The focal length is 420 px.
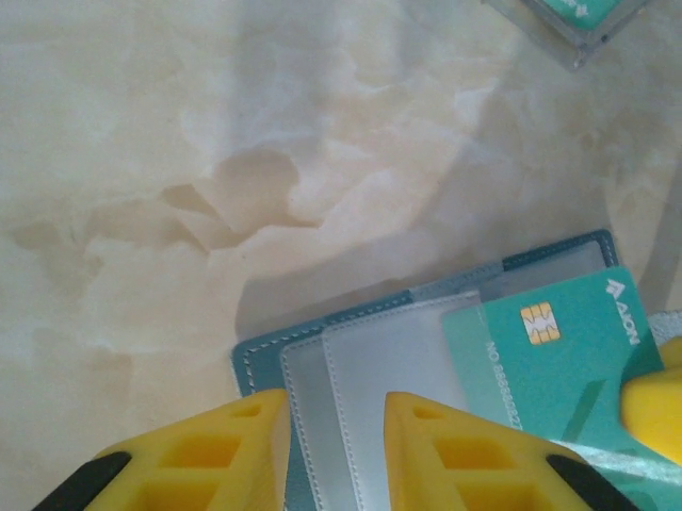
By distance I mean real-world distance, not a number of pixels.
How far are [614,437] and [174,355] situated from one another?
0.408ft

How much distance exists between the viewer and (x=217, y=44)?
12.6 cm

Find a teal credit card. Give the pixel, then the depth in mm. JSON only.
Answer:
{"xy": [565, 351], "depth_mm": 121}

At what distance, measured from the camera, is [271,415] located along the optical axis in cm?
7.7

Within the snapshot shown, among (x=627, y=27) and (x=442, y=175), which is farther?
(x=627, y=27)

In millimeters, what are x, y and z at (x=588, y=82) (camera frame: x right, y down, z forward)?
(115, -80, 187)

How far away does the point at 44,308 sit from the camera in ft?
0.333

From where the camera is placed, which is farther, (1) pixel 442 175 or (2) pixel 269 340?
(1) pixel 442 175

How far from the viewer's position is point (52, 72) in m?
0.108

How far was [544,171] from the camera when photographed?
0.170m

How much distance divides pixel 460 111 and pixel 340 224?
0.068 m

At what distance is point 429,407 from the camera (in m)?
0.082

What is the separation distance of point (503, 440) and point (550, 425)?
6.4 centimetres

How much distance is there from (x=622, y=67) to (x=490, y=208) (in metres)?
0.115

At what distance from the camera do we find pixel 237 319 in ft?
0.387

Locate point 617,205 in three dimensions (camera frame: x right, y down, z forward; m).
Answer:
(0.126, -0.024, 0.184)

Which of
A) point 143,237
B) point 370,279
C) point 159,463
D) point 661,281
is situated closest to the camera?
point 159,463

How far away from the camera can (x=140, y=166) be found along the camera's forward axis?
0.114 meters
